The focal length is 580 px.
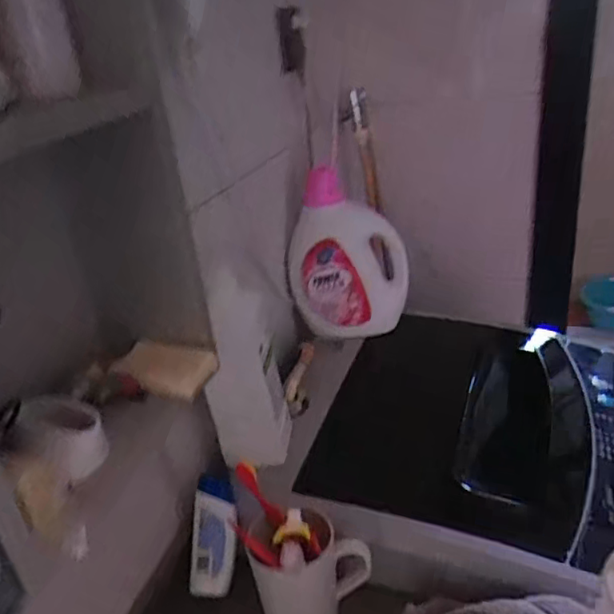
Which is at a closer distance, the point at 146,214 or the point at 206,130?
the point at 146,214

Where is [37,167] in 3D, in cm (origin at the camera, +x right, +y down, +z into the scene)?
(-21.1, -10.9, 45.4)

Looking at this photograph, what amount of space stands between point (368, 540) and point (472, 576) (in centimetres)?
11.2

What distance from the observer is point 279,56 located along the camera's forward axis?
2.870ft

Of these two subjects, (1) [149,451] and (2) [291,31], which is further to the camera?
(2) [291,31]

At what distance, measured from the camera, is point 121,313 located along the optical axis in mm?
515

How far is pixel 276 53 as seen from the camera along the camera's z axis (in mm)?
891

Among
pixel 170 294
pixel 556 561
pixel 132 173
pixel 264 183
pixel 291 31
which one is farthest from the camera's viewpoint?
pixel 264 183

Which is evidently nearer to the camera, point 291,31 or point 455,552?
point 455,552

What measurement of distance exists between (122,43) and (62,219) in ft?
0.563

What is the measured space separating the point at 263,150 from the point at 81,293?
0.493 meters

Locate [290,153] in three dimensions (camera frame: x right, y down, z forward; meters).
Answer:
(-0.025, -0.237, 0.892)

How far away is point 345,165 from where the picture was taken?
1223 millimetres

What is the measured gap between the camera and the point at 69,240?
1.598 feet

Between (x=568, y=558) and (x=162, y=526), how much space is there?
0.421 m

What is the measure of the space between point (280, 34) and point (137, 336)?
54.9cm

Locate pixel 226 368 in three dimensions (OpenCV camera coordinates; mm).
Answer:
(-90, 68, 648)

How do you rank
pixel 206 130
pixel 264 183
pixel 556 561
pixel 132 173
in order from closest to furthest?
pixel 132 173 < pixel 556 561 < pixel 206 130 < pixel 264 183

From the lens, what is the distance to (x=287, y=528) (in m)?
0.523

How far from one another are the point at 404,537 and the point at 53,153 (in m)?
0.506

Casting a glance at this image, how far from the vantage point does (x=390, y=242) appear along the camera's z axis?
940 mm

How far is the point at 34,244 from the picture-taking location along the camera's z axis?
0.498 metres

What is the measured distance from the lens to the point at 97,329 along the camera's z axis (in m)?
0.532
